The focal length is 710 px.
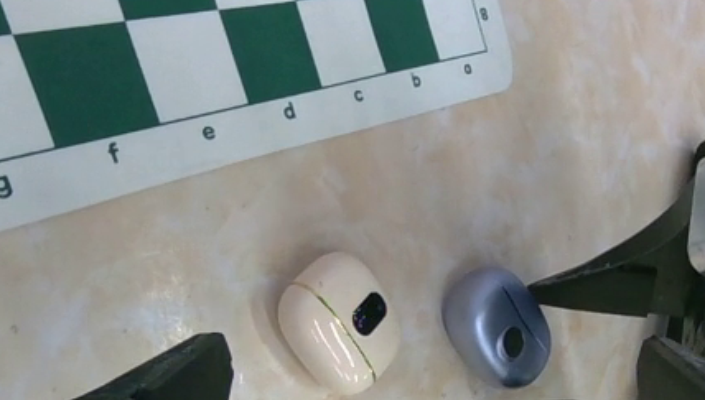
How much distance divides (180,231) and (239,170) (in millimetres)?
34

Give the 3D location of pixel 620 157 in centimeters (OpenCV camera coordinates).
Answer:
(17.3, -2.8, 44.7)

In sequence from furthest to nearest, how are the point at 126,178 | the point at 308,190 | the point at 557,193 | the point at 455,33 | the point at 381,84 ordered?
the point at 557,193 → the point at 455,33 → the point at 381,84 → the point at 308,190 → the point at 126,178

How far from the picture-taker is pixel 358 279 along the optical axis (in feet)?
0.92

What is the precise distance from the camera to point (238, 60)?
0.29 meters

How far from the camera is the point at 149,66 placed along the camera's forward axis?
10.42 inches

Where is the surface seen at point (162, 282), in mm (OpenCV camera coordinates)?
(-66, 29, 258)

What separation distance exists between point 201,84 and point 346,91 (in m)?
0.07

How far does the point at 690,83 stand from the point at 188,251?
0.42 meters

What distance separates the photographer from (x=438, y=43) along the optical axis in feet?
1.17

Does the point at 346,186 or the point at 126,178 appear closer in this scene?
the point at 126,178

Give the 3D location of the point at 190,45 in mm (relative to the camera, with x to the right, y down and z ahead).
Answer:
(-59, -56, 275)

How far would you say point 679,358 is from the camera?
119 millimetres

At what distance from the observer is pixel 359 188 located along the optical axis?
1.036 ft

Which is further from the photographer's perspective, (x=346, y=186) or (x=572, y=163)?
(x=572, y=163)

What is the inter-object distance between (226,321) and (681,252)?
183 millimetres

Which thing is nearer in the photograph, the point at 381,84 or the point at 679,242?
the point at 679,242

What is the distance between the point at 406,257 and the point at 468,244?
42 millimetres

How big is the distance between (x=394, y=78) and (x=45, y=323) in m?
0.18

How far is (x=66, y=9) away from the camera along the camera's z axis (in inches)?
9.85

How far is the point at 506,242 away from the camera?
0.37 m

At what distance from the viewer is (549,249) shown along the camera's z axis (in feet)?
1.29

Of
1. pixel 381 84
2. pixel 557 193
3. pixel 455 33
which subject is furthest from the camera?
pixel 557 193
